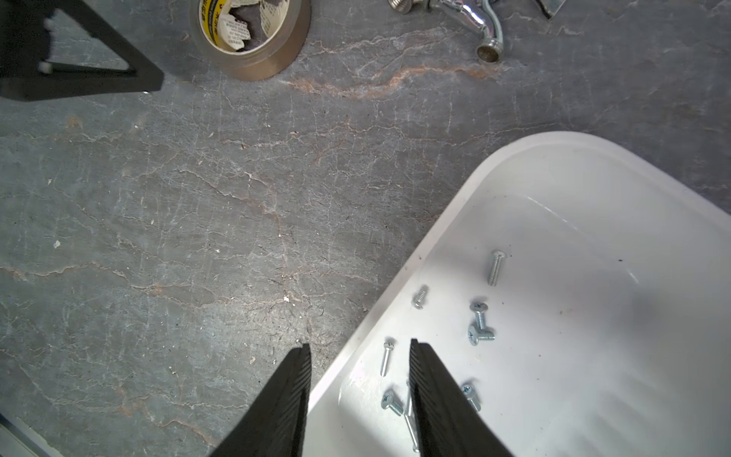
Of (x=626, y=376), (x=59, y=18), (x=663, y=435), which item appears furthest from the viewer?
(x=59, y=18)

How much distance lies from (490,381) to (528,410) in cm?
2.9

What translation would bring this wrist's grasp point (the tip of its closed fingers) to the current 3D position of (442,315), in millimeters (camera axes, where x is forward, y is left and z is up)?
(89, -59, -13)

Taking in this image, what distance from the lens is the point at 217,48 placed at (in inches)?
8.29

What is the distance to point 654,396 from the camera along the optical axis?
0.15m

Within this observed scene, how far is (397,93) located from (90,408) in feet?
1.20

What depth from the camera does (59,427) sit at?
0.753 ft

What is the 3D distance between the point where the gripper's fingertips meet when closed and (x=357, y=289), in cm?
10.3

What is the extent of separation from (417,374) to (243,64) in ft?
0.77

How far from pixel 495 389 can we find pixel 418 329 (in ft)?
0.20

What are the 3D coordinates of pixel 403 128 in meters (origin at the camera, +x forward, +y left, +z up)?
(0.201, -0.034, 0.067)

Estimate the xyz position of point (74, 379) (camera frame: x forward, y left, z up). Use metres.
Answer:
(0.230, 0.258, -0.134)

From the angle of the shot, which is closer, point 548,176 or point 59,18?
point 548,176

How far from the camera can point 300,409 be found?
0.283 feet

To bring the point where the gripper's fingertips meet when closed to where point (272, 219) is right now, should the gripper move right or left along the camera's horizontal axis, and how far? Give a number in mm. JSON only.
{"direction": "left", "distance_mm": 73}

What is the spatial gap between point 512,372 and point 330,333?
0.429ft

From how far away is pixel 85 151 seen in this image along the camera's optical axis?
246mm

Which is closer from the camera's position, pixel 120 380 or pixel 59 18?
pixel 120 380

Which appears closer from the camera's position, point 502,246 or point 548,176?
point 548,176

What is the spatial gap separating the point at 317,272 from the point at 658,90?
270 mm

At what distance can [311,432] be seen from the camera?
0.552ft

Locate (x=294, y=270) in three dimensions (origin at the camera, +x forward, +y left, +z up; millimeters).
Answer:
(207, 53, -38)

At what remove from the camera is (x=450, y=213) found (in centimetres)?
12.7

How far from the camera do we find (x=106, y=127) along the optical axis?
245 mm

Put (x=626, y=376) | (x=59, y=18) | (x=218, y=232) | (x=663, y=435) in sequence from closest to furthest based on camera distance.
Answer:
1. (x=663, y=435)
2. (x=626, y=376)
3. (x=218, y=232)
4. (x=59, y=18)

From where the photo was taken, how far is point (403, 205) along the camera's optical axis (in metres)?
0.20

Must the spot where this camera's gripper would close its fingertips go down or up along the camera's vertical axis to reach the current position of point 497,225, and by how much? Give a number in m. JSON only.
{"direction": "up", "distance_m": 0.048}
